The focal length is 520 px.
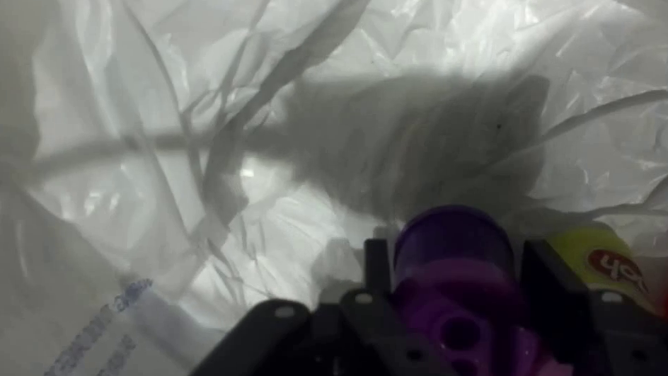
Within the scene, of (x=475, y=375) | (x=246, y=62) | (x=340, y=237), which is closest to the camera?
(x=475, y=375)

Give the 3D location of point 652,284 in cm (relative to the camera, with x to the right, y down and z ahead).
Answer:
(11.9, 3.6, 18.6)

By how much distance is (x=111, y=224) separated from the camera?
6.57 inches

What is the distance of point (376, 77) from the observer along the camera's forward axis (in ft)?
0.591

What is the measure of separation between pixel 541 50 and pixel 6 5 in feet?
0.513

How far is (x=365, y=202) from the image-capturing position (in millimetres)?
198

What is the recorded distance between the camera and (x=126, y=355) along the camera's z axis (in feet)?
0.580

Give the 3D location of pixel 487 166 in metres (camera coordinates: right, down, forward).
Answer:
(0.057, -0.008, 0.189)

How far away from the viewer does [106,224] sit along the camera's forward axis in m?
0.166

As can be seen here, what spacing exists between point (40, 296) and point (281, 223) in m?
0.090

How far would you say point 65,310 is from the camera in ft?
0.523

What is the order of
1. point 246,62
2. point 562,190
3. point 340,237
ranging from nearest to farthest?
point 246,62 < point 562,190 < point 340,237

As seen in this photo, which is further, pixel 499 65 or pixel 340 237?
pixel 340 237

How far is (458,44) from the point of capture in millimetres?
171

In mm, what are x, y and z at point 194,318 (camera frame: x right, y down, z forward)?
(-58, 55, 219)

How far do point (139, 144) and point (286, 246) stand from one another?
0.079 meters

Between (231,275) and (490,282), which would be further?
(231,275)

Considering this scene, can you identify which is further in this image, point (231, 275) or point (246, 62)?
point (231, 275)

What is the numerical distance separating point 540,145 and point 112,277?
0.519ft

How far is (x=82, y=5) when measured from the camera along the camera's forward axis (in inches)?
5.88

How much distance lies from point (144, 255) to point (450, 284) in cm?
10.2

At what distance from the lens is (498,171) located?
0.619 feet

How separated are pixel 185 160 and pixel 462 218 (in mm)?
93
